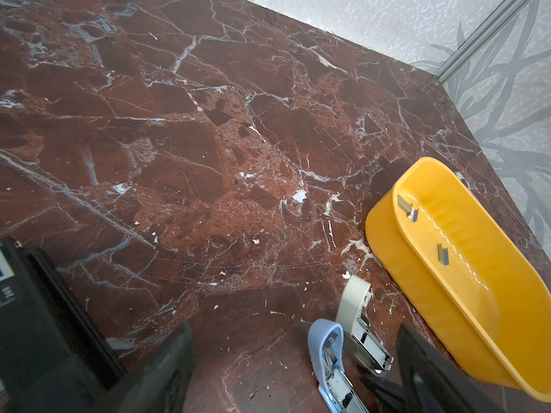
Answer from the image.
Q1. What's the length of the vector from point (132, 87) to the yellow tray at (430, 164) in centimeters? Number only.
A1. 36.6

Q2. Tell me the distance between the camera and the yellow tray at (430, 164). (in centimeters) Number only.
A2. 29.6

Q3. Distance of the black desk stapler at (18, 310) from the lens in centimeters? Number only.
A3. 12.7

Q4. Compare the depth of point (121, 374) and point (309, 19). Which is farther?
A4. point (309, 19)

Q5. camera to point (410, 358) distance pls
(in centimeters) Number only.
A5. 7.8

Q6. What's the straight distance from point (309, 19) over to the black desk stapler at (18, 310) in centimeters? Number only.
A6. 59.5

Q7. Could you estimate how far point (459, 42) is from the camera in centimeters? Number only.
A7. 60.9

